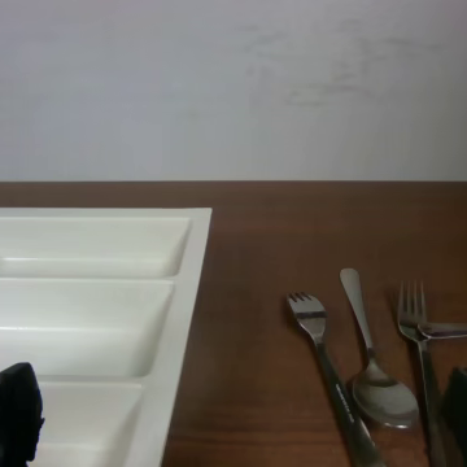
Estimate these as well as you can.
[INFO] fingertip-to-steel spoon at (384, 397) lateral offset: Right 9.3cm
[INFO] the metal fork at (410, 297) lateral position vs fingertips: Right 15.5cm
[INFO] gripper advance needed to reach the steel spoon at (384, 397): 13.5cm
[INFO] vertical fingertip jog to the steel spoon at (384, 397) in wrist frame: Down 14.3cm
[INFO] horizontal and vertical TCP correction for the long metal handle at (347, 414): Right 7.0cm, down 15.8cm
[INFO] sensor-to-long metal handle at (347, 414) distance: 28.2cm
